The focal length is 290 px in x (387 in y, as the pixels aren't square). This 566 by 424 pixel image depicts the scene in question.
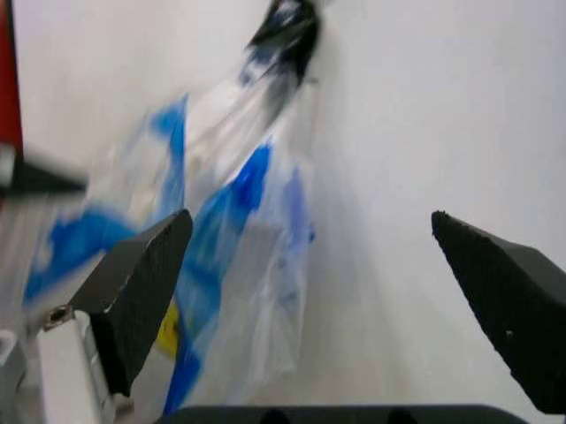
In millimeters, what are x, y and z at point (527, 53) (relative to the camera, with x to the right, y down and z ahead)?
(201, -99, 231)

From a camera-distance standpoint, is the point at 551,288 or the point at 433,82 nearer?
the point at 551,288

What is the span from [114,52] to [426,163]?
1.731 feet

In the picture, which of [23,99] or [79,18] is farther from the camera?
[23,99]

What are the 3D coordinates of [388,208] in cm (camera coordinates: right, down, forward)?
(11.5, -0.5, 30.5)

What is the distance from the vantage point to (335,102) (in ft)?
1.043

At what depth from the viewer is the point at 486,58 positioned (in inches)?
9.61

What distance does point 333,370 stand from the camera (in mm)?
369

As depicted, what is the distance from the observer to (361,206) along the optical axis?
0.320m

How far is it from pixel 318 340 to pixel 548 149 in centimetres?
27.5

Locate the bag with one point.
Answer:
(229, 220)

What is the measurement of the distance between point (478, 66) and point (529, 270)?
0.229 m

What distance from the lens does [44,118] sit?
69.0 centimetres

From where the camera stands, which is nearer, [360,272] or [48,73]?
[360,272]

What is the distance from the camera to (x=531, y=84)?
9.15 inches

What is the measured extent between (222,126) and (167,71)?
171 millimetres

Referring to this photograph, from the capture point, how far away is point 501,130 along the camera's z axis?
0.246 m

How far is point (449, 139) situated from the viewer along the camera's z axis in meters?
0.267
